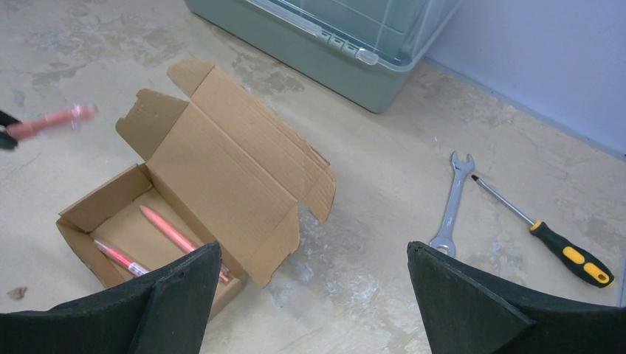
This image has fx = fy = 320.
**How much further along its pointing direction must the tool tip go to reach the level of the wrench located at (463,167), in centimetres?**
Roughly 24.6 cm.

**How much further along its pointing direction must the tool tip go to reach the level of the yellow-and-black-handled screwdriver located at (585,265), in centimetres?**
Roughly 10.6 cm.

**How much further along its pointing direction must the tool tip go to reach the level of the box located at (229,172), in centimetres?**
Roughly 15.2 cm.

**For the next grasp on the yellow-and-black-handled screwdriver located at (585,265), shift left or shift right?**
Should be right.

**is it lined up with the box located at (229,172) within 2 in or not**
No

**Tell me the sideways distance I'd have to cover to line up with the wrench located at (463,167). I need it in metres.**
Roughly 0.211 m right for the wrench located at (463,167).

